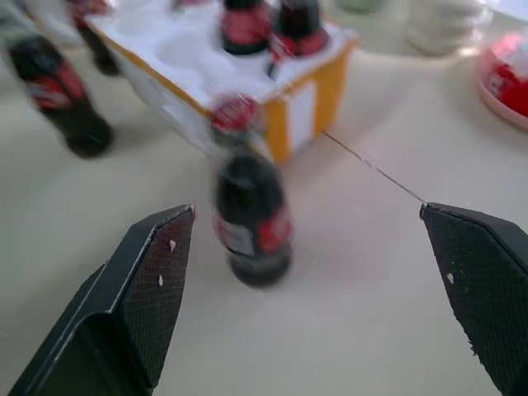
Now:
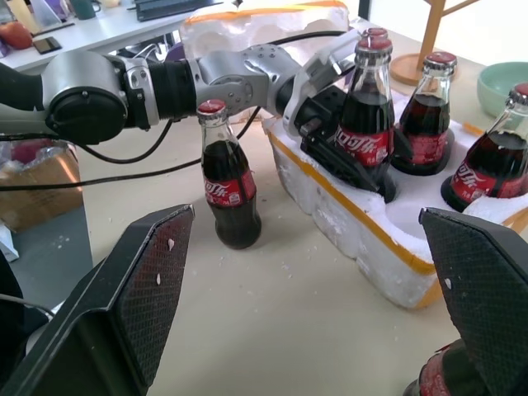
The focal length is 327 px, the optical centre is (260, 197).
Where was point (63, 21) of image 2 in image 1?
out of view
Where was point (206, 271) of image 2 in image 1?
[64, 185]
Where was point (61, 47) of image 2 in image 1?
out of view
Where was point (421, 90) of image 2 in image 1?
out of view
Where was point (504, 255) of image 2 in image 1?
on the gripper
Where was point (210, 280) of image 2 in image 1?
[68, 193]
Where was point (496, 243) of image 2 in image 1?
on the gripper
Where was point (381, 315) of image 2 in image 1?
hidden
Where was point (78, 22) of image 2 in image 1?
out of view
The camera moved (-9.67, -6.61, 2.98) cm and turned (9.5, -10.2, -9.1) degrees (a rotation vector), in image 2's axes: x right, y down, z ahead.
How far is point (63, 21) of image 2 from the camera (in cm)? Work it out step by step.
Match in image 1: out of view, so can't triangulate
Depth ≈ 130.9 cm
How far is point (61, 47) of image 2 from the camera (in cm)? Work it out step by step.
Match in image 1: out of view, so can't triangulate
Depth ≈ 111.4 cm
